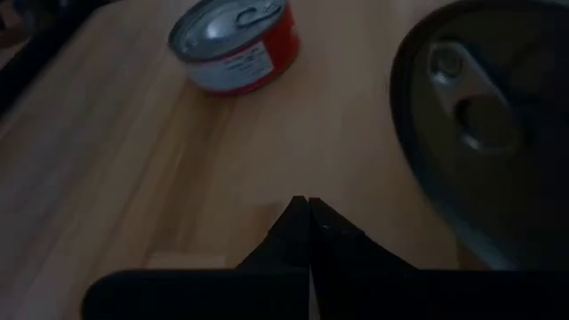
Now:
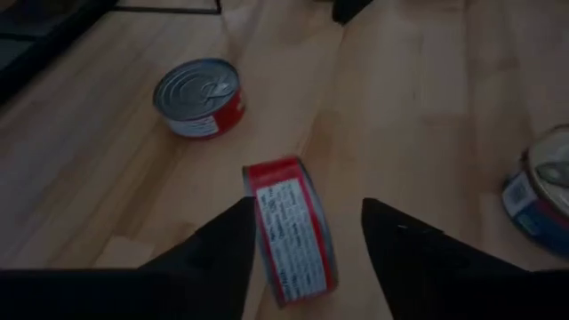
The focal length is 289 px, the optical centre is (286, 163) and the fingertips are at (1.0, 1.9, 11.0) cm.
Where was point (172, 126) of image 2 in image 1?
[205, 82]
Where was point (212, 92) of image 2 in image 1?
[251, 18]
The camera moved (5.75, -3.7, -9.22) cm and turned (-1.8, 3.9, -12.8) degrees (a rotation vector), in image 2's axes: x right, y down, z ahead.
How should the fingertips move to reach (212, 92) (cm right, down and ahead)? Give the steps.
Match in image 1: (251, 18)
Lens distortion: small
Without the rotation = (251, 18) rotated by (1.8, -3.9, 12.8) degrees = (265, -1)
Parallax in y = -1 - 92 = -93 px
Pixels from centre = -1 - 163 = -164 px
Depth = (focal length * move down - pixels from centre * move ahead) / parallax = (289 * (-3.7) - (-164) * (-9.22)) / (-93) = (-1069.3 - 1512.08) / (-93) = -2581.38 / (-93) = 27.8 cm
Right of the camera = (x - centre x) * depth / focal length = (212 - 286) * 27.8 / 289 = -7.1 cm
Down from the camera = (y - centre y) * depth / focal length = (92 - 163) * 27.8 / 289 = -6.8 cm
From the fingertips = (right, down, depth) - fingertips = (-7.1, -6.8, 27.8) - (1.0, 1.9, 11.0) = (-8.1, -8.7, 16.8) cm
Between the fingers? no
